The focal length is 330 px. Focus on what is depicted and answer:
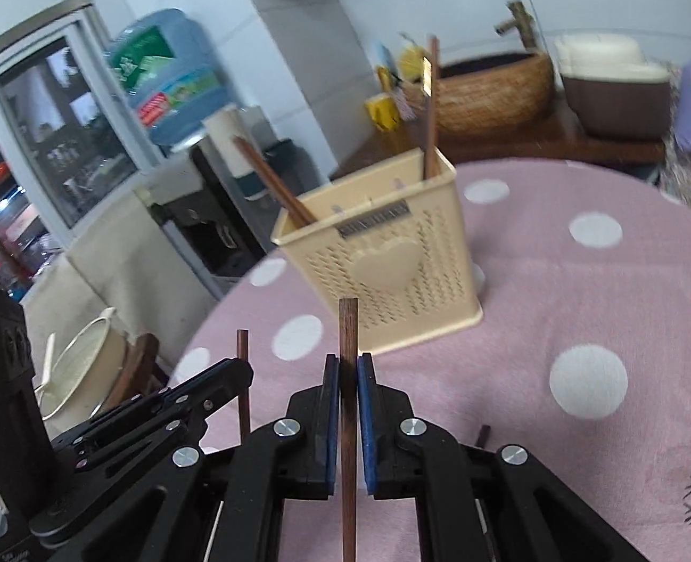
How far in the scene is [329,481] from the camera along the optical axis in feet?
0.216

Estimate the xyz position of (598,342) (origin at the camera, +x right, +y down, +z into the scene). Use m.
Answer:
(0.214, 0.052, 0.212)

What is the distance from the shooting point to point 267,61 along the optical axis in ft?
2.259

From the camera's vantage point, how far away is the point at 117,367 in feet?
1.692

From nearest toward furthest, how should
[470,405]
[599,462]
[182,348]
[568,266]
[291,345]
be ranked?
[599,462], [470,405], [568,266], [291,345], [182,348]

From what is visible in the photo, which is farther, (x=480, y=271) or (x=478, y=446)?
(x=480, y=271)

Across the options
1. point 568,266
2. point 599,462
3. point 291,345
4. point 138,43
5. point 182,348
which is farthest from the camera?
point 182,348

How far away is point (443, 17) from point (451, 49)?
0.111 m

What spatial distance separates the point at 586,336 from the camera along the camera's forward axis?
0.223 metres

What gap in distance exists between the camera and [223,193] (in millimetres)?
750

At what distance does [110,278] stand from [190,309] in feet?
1.001

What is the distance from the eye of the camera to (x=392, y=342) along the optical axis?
0.311m

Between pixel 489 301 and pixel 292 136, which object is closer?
pixel 489 301

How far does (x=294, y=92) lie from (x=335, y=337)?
0.671 meters

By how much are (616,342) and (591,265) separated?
0.321 ft

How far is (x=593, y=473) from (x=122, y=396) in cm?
61.8

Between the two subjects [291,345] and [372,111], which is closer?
[291,345]

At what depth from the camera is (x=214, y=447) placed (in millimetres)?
307

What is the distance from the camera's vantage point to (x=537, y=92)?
19.44 inches

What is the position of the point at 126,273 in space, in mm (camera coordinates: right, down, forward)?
(-664, -24, 833)

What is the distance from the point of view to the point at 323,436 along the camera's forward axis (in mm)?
79

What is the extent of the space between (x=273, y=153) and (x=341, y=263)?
2.056 feet

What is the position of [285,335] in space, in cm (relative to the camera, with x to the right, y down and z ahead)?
(-7.6, 6.8, 40.2)
